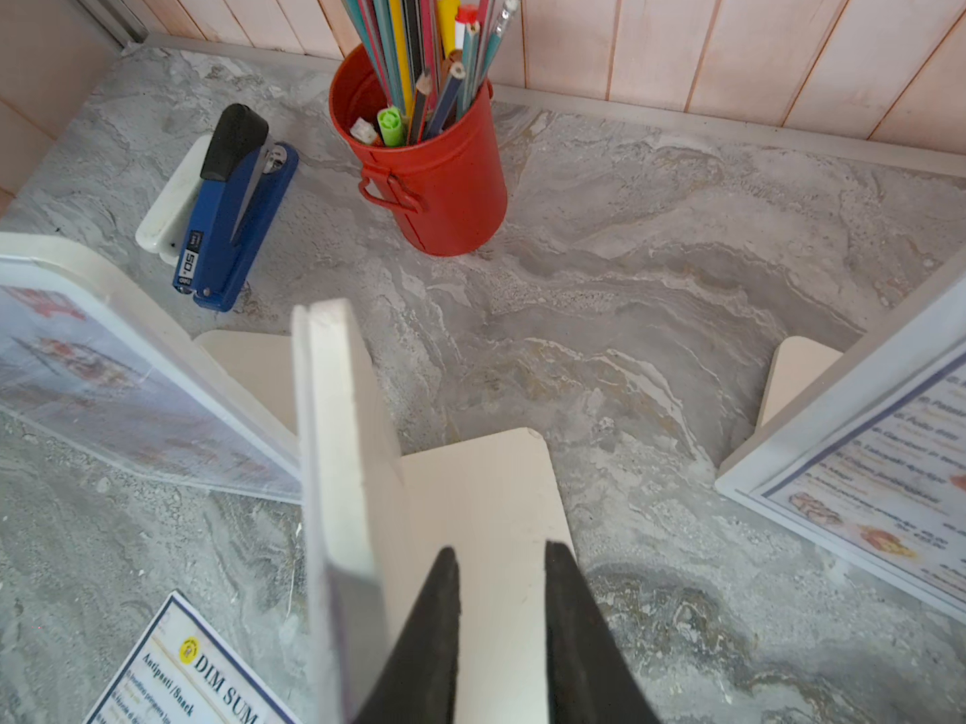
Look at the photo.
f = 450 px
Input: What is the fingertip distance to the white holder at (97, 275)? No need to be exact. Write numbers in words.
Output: six inches
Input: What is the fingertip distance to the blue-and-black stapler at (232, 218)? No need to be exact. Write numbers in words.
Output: fourteen inches
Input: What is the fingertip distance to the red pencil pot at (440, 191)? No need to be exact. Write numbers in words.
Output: nine inches
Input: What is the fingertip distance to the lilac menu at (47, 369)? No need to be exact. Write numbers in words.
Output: eight inches
